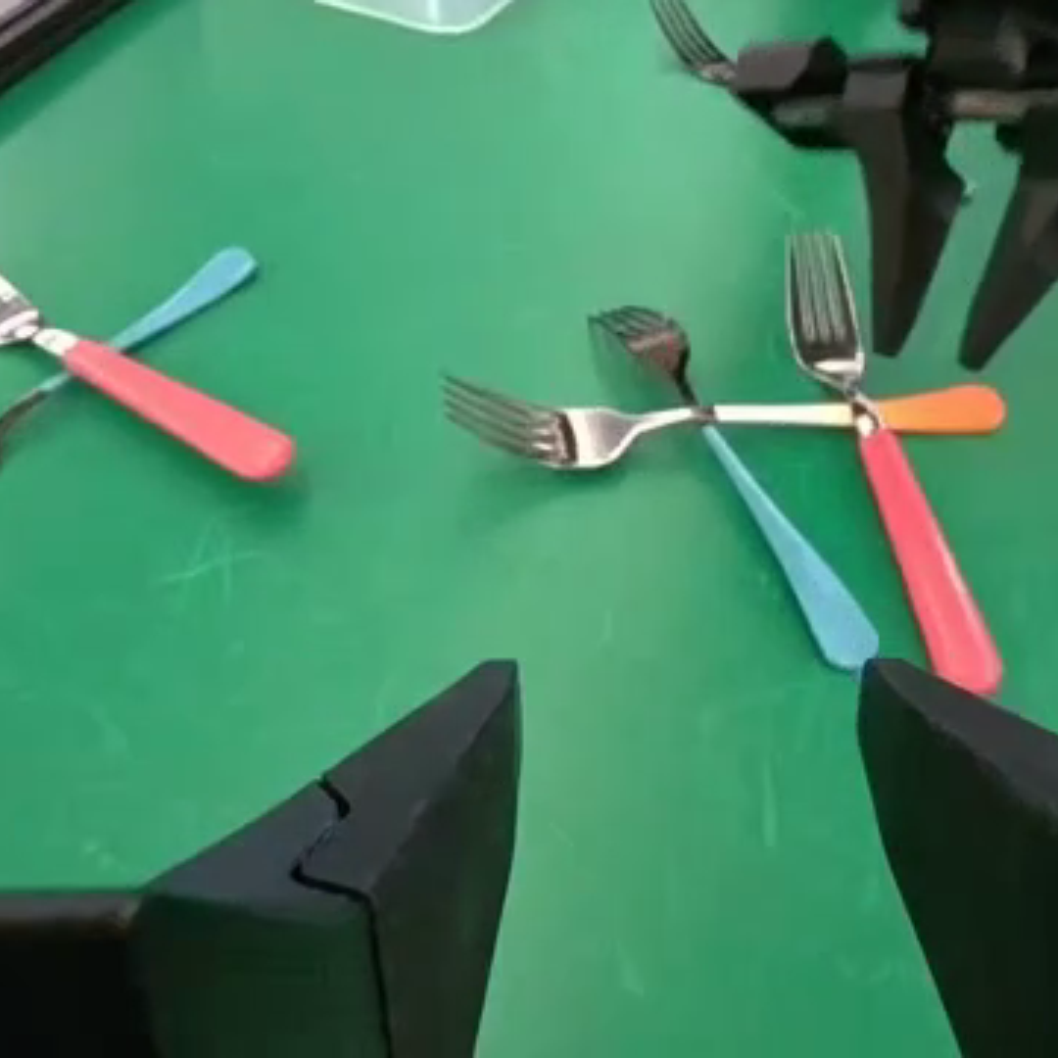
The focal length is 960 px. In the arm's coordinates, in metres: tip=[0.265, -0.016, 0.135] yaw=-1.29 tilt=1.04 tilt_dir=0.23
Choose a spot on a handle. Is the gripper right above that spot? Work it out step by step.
Handle: at (841, 627)
Spot straight below the gripper: (600, 1015)
Offset right in the picture ~ 0.071 m
Offset up in the picture ~ 0.106 m
Picture right, in the arm's axes = (cos(yaw), sin(yaw)) = (cos(-1.29), sin(-1.29)) = (0.277, -0.961)
Picture up, in the arm's axes = (-sin(yaw), cos(yaw)) = (0.961, 0.277)
Move = offset right * picture right + offset up * picture up = 0.071 * (0.277, -0.961) + 0.106 * (0.961, 0.277) = (0.122, -0.039) m
Goal = tip + move = (0.265, -0.016) + (0.122, -0.039) = (0.387, -0.055) m
Distance to move = sqrt(0.122**2 + (-0.039)**2) = 0.128 m
Lined up (within 0.02 m)? 0.128 >= 0.02, so no
